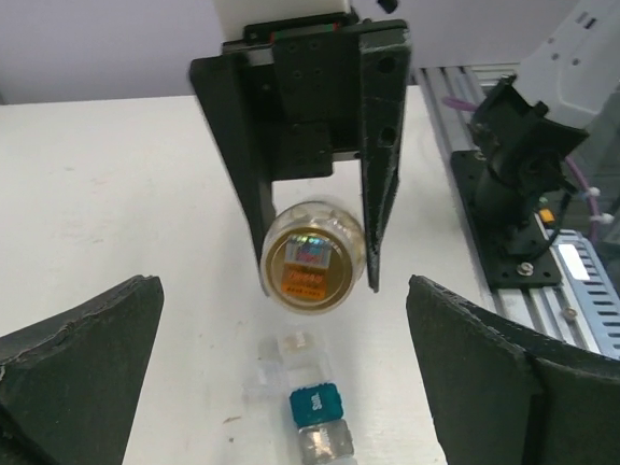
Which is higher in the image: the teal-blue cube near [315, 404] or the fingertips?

the fingertips

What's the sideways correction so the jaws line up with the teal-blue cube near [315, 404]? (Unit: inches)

1.1in right

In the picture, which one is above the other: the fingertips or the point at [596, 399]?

the fingertips

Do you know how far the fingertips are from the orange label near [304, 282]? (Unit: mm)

27mm

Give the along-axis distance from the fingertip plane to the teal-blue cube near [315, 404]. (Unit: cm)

3.0cm

